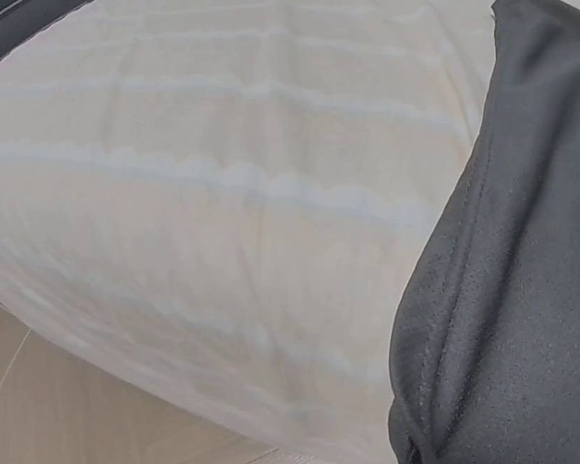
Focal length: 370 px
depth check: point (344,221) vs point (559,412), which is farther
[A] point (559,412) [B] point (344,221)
B
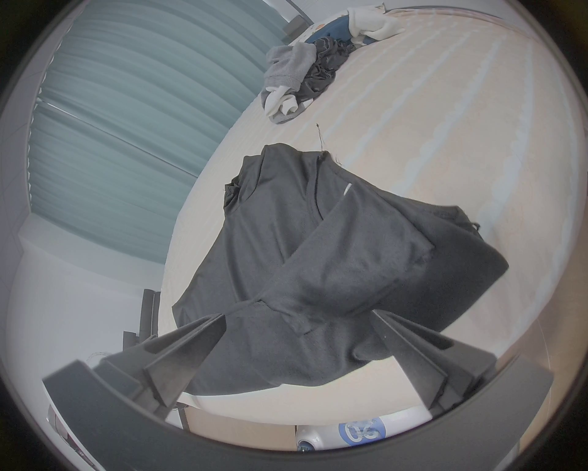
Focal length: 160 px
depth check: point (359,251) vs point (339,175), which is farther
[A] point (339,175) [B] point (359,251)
A
